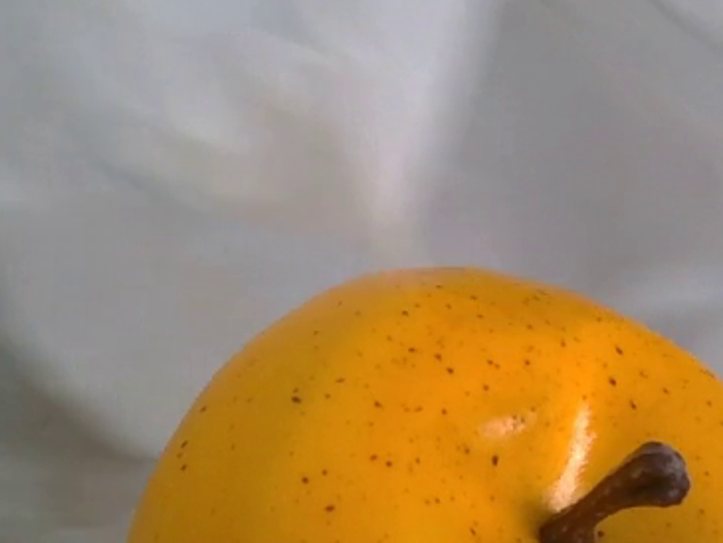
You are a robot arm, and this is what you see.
**Question:** Let me know the depth of the yellow fruit at column 476, row 536. Use a full sentence.
**Answer:** The range from the camera to the yellow fruit at column 476, row 536 is 0.066 m.

**Question:** The surface at column 478, row 264 or the surface at column 335, row 411: which one is farther away from the camera? Use a full sentence.
**Answer:** Of the surface at column 478, row 264 and the surface at column 335, row 411, the more distant from the viewpoint is the surface at column 478, row 264.

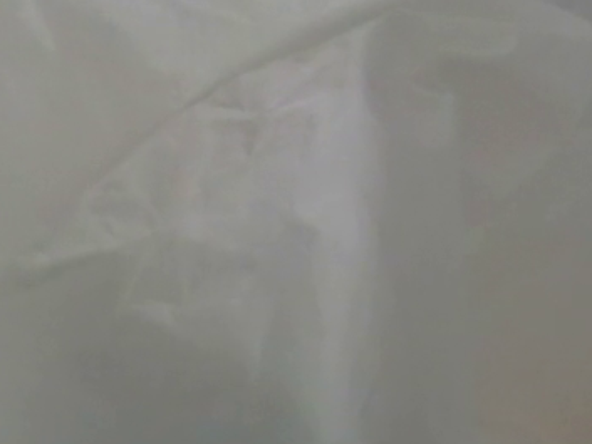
**Question:** Let me know the depth of the surface at column 549, row 314. Use a full sentence.
**Answer:** The range from the camera to the surface at column 549, row 314 is 0.232 m.

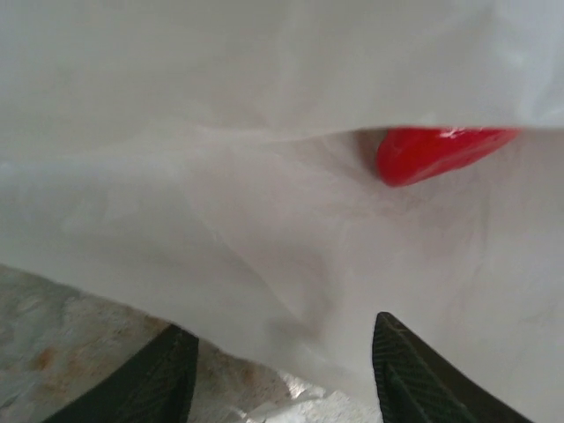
**Question:** Let me know the depth of the red fruit at column 437, row 152. Use a full sentence.
**Answer:** The range from the camera to the red fruit at column 437, row 152 is 0.113 m.

